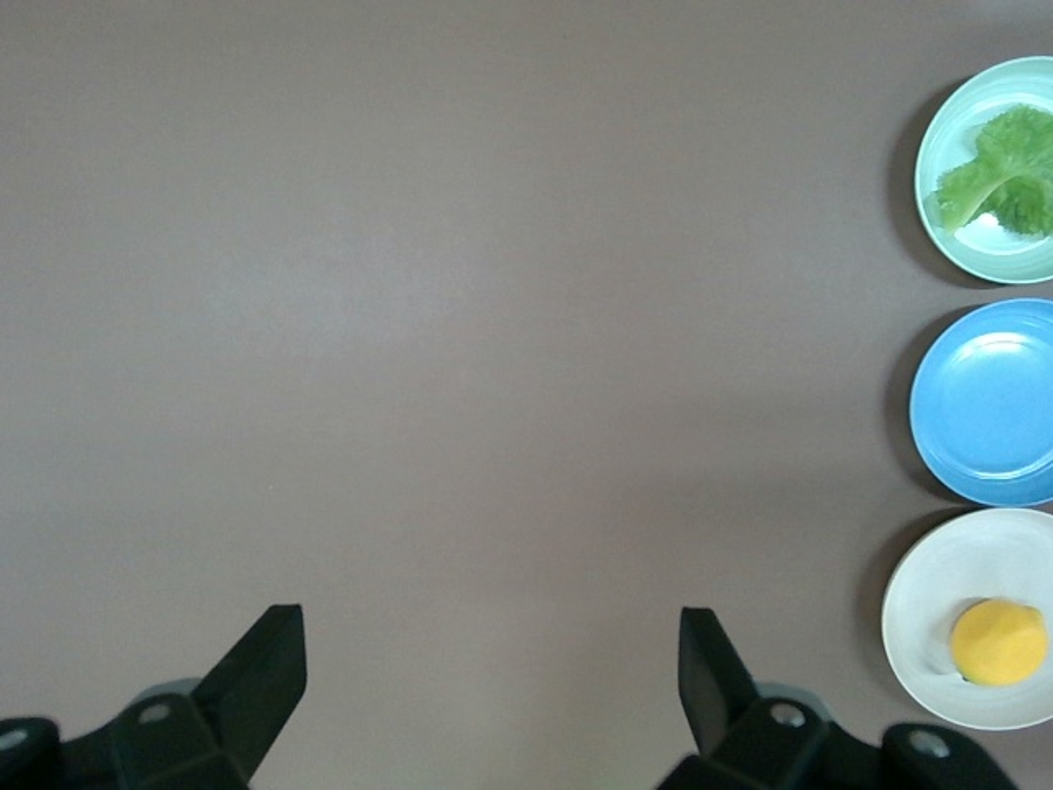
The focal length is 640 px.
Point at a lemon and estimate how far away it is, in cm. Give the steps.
Pixel: (999, 641)
Edge pixels: (999, 599), (999, 685)
Size in pixels = 685 − 599 = 86 px
Physical size ≈ 7.8 cm
Depth = focal length × physical size / size in pixels = 640 × 7.8 / 86 = 58.0 cm
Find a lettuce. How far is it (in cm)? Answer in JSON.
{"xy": [1007, 181], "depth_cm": 57.9}
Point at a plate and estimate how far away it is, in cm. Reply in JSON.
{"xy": [992, 552], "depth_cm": 62.1}
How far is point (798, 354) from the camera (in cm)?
62.1
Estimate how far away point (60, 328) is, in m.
0.65
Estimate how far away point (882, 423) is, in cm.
62.5
